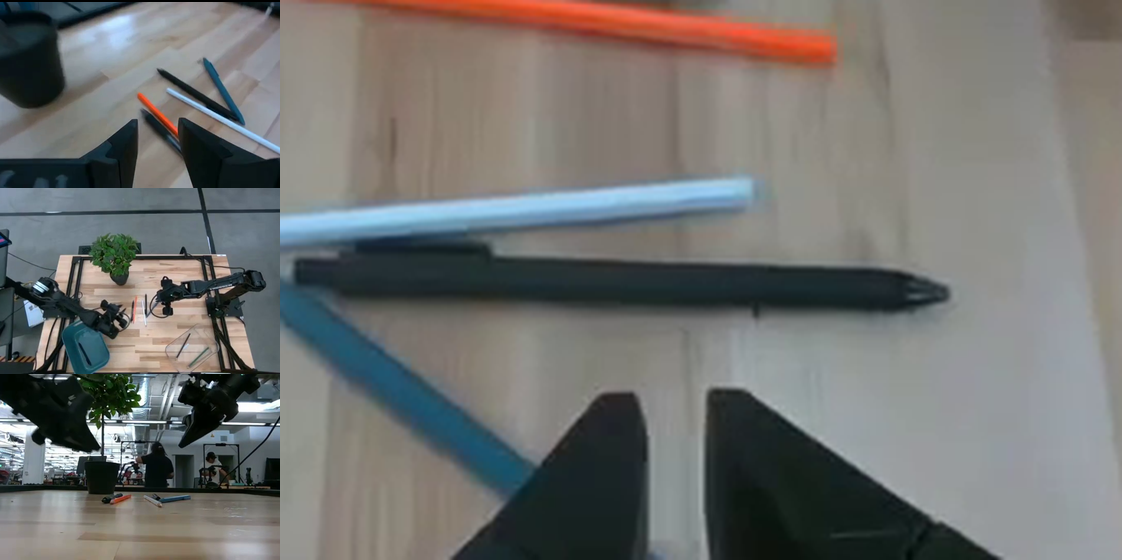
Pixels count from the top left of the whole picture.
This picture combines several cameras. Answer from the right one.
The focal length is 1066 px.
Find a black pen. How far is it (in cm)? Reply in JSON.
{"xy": [619, 280], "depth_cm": 23.7}
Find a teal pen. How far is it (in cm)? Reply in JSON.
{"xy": [471, 453], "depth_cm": 22.1}
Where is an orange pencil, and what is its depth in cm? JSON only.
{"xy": [504, 1], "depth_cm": 26.0}
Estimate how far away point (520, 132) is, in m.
0.253
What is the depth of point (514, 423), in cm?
22.9
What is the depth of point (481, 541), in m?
0.072
